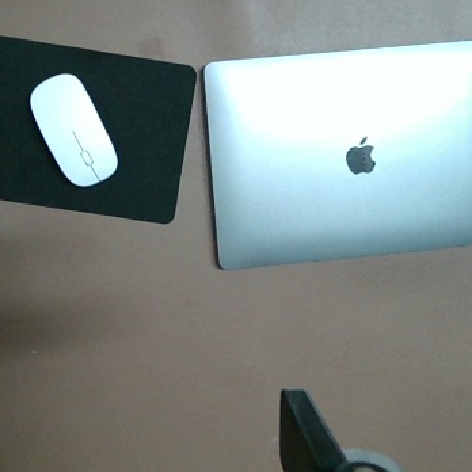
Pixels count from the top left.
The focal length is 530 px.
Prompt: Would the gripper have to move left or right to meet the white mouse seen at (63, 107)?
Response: Left

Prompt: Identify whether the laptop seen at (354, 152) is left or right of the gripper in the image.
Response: Right

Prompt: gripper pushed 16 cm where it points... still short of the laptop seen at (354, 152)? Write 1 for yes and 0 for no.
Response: 1

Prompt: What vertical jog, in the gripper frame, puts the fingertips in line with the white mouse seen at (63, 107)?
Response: 4.9 in up

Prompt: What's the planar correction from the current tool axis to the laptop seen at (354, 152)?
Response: 8.1 in right, 3.3 in up

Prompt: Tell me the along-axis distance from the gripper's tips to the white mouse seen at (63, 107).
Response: 13.8 in

